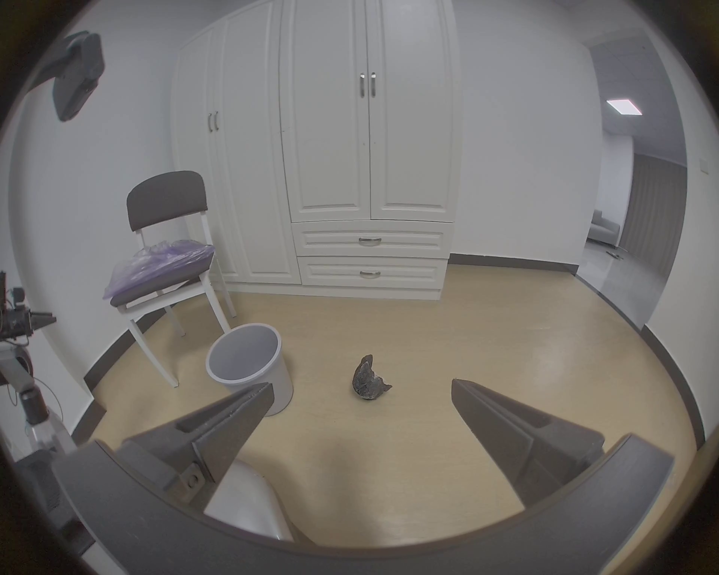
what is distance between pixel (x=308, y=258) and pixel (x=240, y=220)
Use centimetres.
44.5 centimetres
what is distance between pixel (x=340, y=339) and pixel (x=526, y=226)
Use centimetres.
164.8 centimetres
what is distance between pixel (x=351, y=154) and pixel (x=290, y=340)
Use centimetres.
86.1 centimetres
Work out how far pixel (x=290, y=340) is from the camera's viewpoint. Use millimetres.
833 millimetres
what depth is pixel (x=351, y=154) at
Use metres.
0.734 metres
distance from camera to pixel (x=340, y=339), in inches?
33.1 inches
